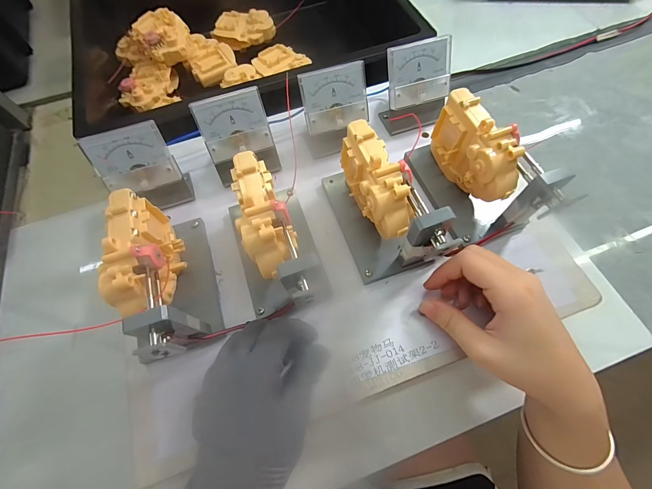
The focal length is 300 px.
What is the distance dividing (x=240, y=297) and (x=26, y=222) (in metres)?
0.358

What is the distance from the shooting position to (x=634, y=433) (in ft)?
3.687

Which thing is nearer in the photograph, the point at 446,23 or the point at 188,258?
the point at 188,258

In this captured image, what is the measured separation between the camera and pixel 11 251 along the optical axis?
1.249ft

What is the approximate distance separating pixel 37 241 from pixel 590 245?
2.275 ft

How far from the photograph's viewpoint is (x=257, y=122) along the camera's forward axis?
0.295m

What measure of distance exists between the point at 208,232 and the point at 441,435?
302mm

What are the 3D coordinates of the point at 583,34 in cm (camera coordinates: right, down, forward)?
(43.4, -35.4, 50.9)

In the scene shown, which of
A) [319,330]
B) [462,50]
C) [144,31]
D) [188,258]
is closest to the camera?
[319,330]

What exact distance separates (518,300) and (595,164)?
334 mm

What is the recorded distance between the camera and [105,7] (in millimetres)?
469

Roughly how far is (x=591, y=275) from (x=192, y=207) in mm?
452

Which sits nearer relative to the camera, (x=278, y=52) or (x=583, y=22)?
(x=278, y=52)

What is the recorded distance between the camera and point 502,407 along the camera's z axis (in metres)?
0.280

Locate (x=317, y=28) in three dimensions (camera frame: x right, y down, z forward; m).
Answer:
(-0.017, -0.427, 0.596)

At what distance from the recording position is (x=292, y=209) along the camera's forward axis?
30.4 centimetres

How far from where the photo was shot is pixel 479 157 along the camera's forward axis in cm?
24.3

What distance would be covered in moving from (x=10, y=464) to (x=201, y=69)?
0.516 m

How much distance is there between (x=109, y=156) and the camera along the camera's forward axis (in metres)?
0.270

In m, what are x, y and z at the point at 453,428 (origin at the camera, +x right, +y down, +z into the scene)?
(0.122, 0.177, 0.289)

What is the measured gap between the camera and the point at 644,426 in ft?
3.643

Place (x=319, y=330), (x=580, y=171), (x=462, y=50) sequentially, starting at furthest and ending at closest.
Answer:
(x=462, y=50)
(x=580, y=171)
(x=319, y=330)

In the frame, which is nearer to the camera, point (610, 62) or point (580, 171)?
point (580, 171)
